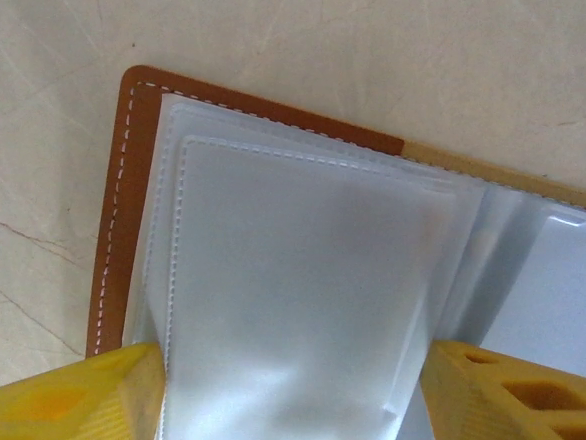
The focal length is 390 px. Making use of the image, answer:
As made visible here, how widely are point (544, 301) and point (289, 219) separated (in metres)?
0.057

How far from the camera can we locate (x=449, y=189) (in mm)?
79

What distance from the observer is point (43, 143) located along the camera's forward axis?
0.088 meters

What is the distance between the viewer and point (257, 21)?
0.252 ft

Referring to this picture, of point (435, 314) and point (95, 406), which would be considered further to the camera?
point (435, 314)

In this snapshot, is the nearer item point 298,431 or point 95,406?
point 95,406

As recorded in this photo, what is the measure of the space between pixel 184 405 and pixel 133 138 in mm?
65

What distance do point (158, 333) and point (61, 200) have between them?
3.9 cm

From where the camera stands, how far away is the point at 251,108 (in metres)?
0.080

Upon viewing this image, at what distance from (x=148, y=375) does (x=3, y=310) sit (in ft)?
0.163

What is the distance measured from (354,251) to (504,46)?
0.049m

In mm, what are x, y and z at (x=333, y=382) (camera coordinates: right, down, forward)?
(9, 38, 92)

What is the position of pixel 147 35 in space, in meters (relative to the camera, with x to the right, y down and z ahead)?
(-0.030, -0.038, 0.079)

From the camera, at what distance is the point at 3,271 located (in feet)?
0.324

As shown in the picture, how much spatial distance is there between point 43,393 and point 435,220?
82 millimetres

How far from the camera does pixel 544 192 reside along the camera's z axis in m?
0.083

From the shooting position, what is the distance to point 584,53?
0.075 meters

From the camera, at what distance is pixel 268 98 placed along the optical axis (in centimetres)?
8.1

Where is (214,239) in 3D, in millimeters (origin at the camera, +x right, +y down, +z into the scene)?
(-17, 4, 85)

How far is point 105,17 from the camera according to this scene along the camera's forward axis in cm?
7.8
